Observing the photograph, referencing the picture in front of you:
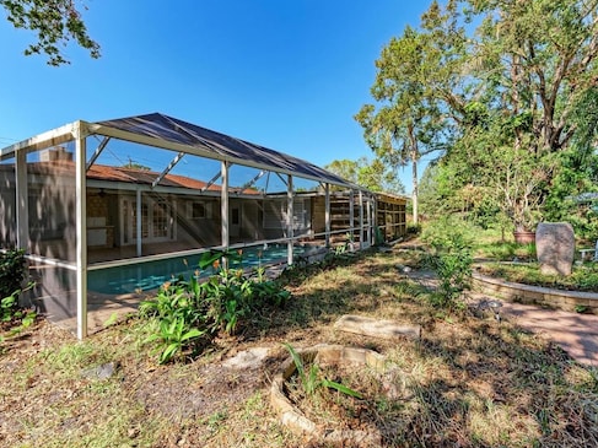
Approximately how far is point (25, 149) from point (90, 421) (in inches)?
152

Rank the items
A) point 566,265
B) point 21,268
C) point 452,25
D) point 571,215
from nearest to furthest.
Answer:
point 21,268, point 566,265, point 571,215, point 452,25

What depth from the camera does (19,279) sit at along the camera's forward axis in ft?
14.1

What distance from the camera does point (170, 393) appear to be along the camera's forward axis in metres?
2.33

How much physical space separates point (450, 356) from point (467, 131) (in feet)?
36.5

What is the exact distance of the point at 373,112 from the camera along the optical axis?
16582 mm

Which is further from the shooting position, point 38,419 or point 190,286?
point 190,286

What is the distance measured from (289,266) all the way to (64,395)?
4509 millimetres

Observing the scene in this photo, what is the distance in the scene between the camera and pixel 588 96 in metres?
7.37

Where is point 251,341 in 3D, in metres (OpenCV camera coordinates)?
(-0.51, 1.27, 3.10)

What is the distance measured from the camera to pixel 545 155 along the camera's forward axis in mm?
9109

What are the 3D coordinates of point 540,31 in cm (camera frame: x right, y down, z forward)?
(744, -593, 816)

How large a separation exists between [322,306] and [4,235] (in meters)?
5.10

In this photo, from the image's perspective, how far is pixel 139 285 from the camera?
6.36 meters

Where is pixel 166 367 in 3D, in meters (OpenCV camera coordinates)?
(-1.23, 1.33, 2.69)

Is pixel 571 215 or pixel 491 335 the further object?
pixel 571 215

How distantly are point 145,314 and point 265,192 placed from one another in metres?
8.60

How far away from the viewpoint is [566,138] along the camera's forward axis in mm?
9931

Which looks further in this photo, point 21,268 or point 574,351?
point 21,268

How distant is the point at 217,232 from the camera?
1296 cm

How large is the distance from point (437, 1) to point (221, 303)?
48.9 feet

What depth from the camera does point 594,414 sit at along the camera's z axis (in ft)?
6.41

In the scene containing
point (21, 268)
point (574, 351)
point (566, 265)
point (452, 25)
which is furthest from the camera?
point (452, 25)
